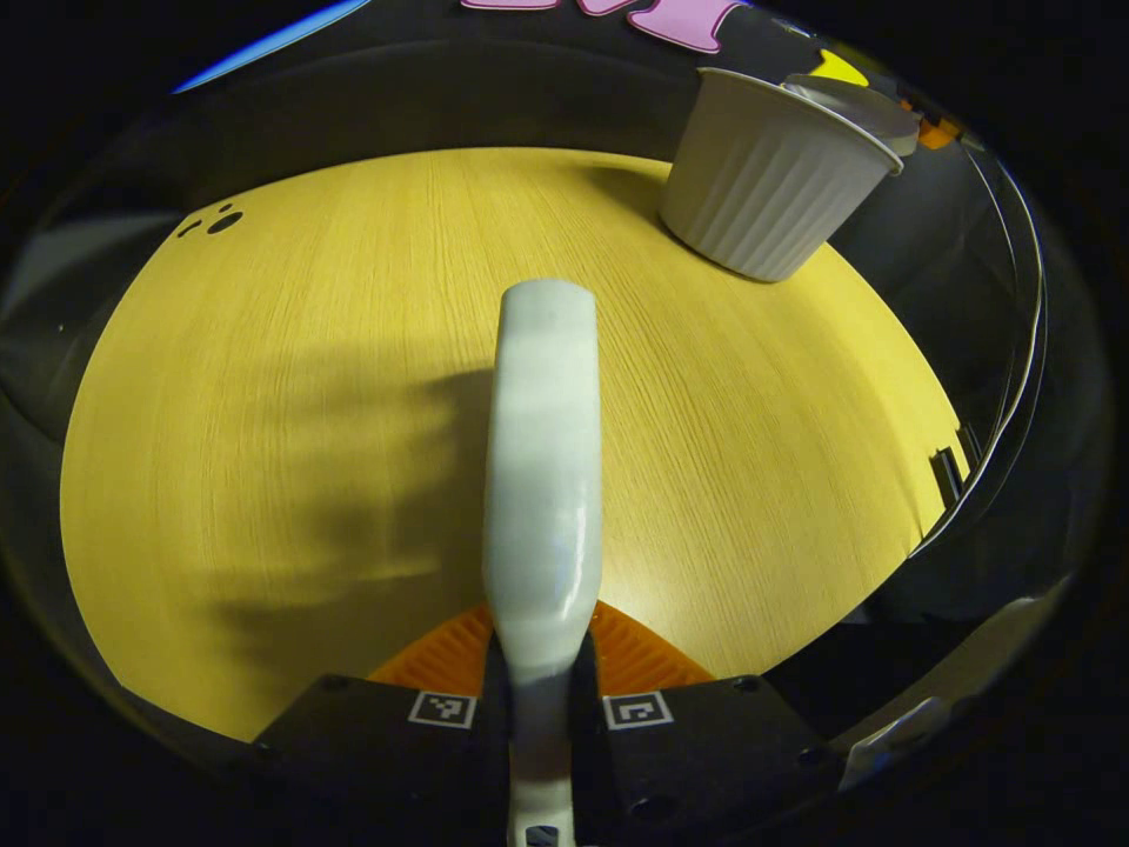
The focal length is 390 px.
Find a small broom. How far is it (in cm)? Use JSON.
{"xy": [542, 471], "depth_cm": 10.6}
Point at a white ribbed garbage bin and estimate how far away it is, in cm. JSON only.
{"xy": [765, 188], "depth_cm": 20.0}
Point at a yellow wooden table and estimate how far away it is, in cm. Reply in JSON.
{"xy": [279, 387], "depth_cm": 19.0}
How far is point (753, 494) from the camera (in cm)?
20.3
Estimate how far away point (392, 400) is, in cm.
19.7
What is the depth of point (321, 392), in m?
0.193
